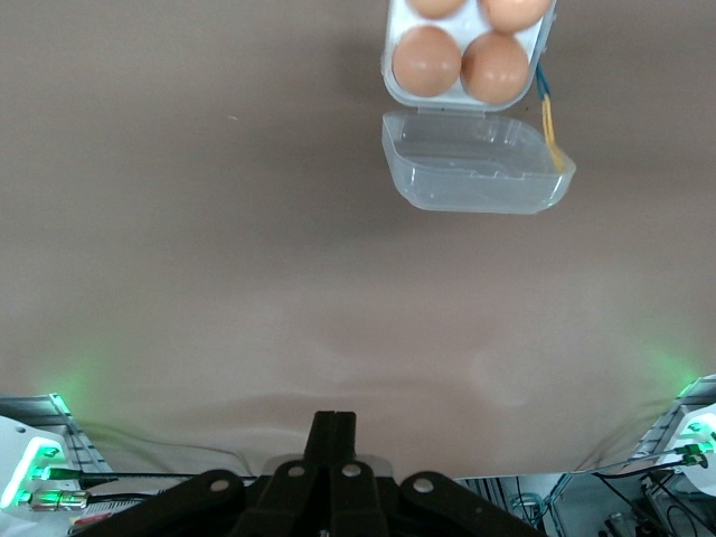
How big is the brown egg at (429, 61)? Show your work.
Real size ≈ 4.2 cm
Opposite edges: (393, 61), (460, 61)
Apparent size = 460 - 393 = 67 px
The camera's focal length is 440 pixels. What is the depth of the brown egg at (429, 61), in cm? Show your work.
Distance from the camera = focal length × real size / apparent size = 440 × 4.2 / 67 = 27.6 cm
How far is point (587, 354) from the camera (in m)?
0.55
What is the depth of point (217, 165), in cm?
35.2
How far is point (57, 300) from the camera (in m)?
0.43
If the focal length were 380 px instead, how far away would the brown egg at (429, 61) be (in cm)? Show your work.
Distance from the camera = focal length × real size / apparent size = 380 × 4.2 / 67 = 23.8 cm
